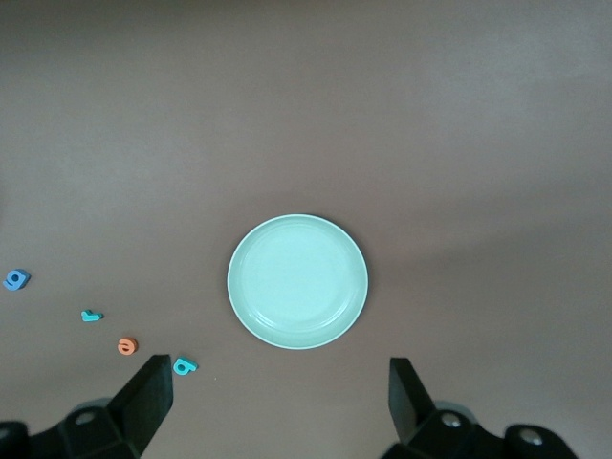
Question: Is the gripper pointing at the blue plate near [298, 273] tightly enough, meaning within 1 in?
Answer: Nope.

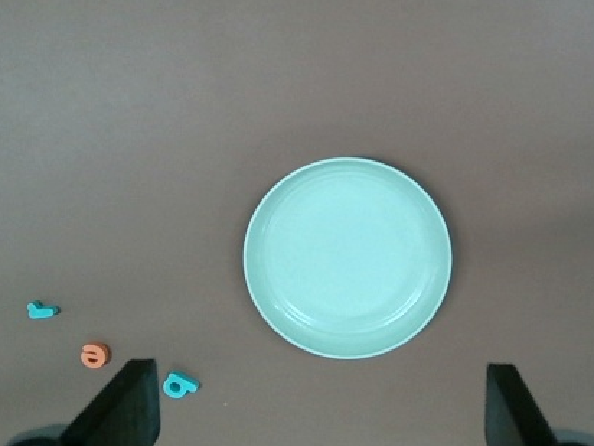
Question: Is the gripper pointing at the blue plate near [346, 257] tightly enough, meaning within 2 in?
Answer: Nope.

